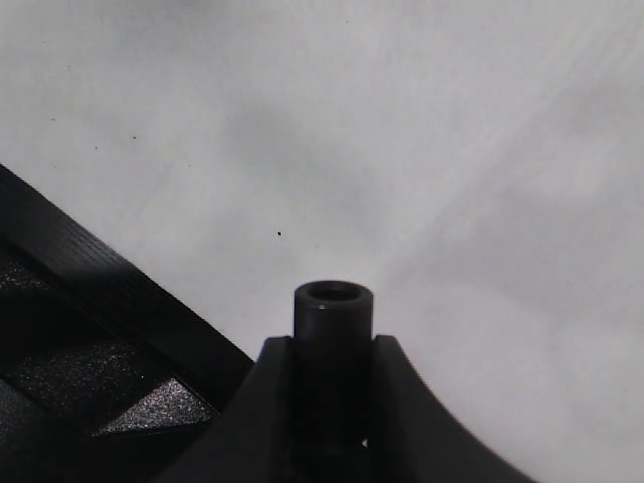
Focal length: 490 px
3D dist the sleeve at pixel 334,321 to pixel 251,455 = 3.7 cm
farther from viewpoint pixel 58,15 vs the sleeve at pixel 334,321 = pixel 58,15
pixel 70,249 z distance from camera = 29.3 cm
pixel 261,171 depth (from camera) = 28.3 cm
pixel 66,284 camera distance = 29.5 cm
